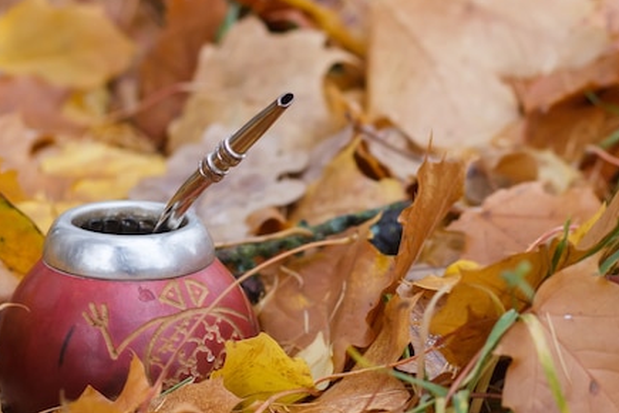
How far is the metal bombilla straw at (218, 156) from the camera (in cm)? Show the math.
Edges: (287, 92), (154, 231)
True span ≈ 6.1 cm
Span in the image = √((287 − 154)² + (231 − 92)²) = 192 px
Focal length ≈ 2100 px
Distance = focal length × true span / span in the image = 2100 × 6.1 / 192 = 66.7 cm
